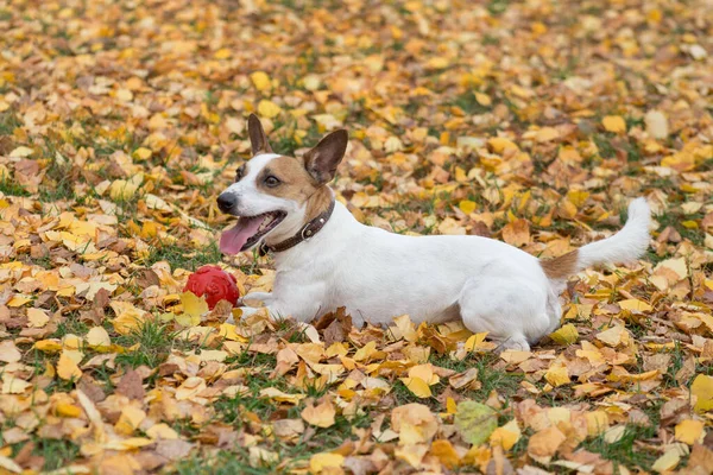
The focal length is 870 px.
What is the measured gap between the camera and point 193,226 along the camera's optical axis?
18.5 ft

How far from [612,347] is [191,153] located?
365cm

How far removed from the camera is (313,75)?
8492mm

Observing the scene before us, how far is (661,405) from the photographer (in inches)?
149

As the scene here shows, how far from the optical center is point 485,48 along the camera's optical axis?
9.69 meters

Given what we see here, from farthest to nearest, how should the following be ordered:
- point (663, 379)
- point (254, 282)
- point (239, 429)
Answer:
point (254, 282), point (663, 379), point (239, 429)

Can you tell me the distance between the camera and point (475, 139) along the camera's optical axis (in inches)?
285

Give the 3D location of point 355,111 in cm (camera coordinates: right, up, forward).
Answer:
(-1, 113, 774)

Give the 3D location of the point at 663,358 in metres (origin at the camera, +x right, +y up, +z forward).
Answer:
(1.49, -0.59, 4.21)

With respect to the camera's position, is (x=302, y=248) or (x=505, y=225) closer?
(x=302, y=248)

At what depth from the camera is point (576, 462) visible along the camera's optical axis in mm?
3320

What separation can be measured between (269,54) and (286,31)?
850 millimetres

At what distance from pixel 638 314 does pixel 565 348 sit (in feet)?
1.87

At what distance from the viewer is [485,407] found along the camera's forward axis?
359 centimetres

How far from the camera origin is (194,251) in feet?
17.5

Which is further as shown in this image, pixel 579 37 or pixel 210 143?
pixel 579 37

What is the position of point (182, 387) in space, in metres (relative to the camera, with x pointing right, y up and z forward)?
(-0.73, -0.63, 3.64)

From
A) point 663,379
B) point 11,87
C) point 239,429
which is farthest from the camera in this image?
point 11,87

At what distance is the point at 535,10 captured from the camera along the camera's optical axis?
11078 millimetres

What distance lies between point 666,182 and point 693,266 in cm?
138

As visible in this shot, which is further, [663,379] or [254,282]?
[254,282]

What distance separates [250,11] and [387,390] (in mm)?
7354

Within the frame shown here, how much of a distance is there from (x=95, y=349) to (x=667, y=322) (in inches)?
118
